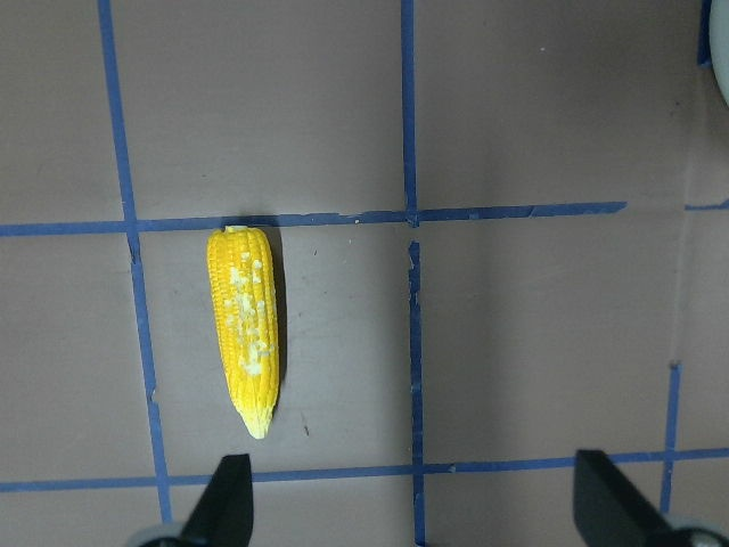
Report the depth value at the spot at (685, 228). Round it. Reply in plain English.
The estimated depth of the spot at (685, 228) from the camera is 46 centimetres.
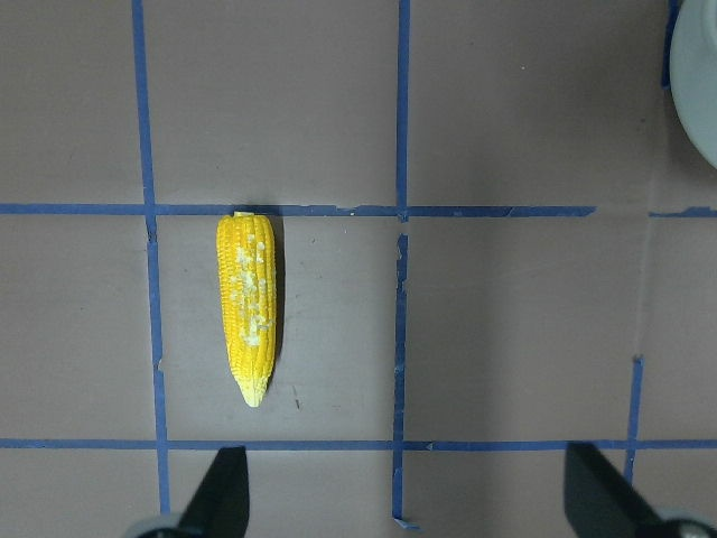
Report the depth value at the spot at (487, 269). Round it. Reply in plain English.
The estimated depth of the spot at (487, 269) from the camera is 50 centimetres.
